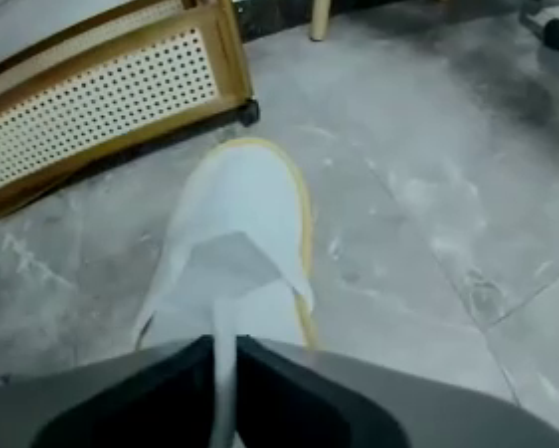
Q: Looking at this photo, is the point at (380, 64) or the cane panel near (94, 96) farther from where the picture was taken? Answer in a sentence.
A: Measured from the camera, the farther of the point at (380, 64) and the cane panel near (94, 96) is the point at (380, 64).
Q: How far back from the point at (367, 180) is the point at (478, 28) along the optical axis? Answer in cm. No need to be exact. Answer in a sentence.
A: Behind the point at (367, 180), at a greater camera distance, sits the point at (478, 28), by 18 cm.
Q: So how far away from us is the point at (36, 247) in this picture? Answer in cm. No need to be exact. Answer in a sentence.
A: Measured from the camera, the point at (36, 247) is 36 cm away.
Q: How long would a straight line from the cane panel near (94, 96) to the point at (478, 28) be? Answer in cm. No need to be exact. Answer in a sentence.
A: Between the cane panel near (94, 96) and the point at (478, 28), the distance is 78 cm.
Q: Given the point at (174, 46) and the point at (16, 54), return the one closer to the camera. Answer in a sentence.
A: Between the point at (16, 54) and the point at (174, 46), the nearer to the camera turns out to be the point at (174, 46).
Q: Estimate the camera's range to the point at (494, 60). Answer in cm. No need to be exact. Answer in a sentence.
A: The range from the camera to the point at (494, 60) is 47 cm.
